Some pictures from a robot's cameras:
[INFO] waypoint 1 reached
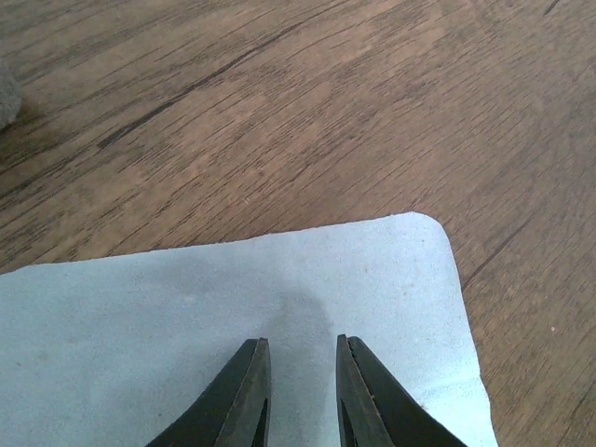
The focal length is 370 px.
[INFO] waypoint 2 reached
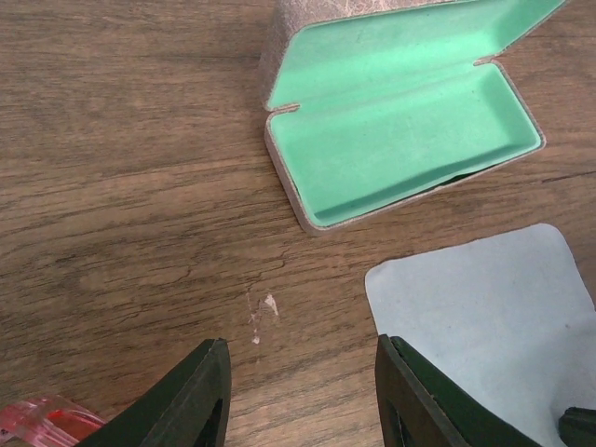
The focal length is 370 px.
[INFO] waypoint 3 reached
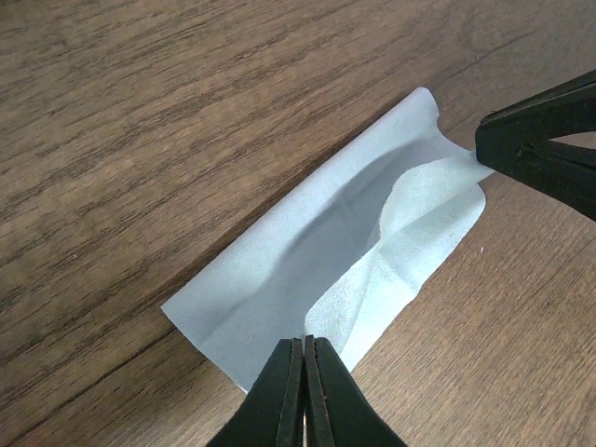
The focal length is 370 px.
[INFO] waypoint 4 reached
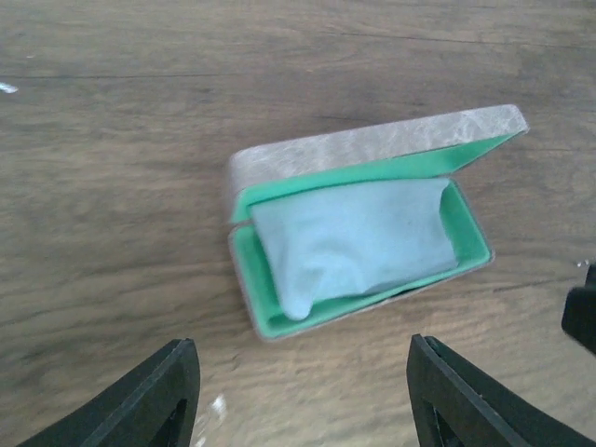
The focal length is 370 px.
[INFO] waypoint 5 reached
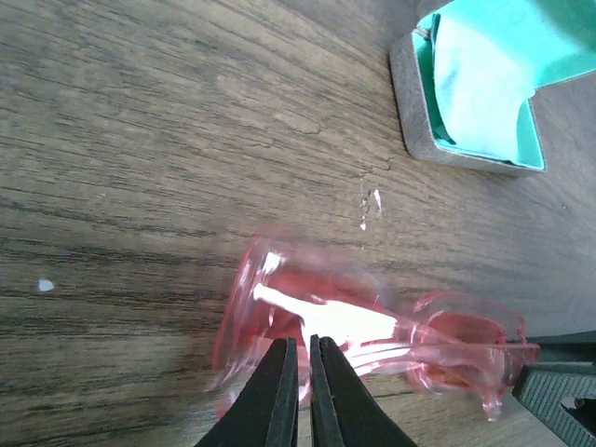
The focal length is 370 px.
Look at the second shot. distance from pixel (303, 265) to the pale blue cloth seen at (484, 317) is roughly 10.3 cm
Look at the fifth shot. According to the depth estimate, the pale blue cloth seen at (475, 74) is 21.1 cm from the camera.
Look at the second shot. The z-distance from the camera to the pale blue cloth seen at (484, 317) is 19.5 cm.
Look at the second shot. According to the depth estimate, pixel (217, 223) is 17.9 cm from the camera.
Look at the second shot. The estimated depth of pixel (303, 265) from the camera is 18.2 cm.
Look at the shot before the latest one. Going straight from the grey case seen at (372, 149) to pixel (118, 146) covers 16.1 cm.
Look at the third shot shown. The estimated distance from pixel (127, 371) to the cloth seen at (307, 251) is 7.1 cm.
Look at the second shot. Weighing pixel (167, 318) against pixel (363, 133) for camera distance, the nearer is pixel (167, 318).
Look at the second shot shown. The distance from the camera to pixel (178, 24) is 20.8 cm.
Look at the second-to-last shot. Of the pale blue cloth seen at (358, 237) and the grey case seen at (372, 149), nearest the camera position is the grey case.
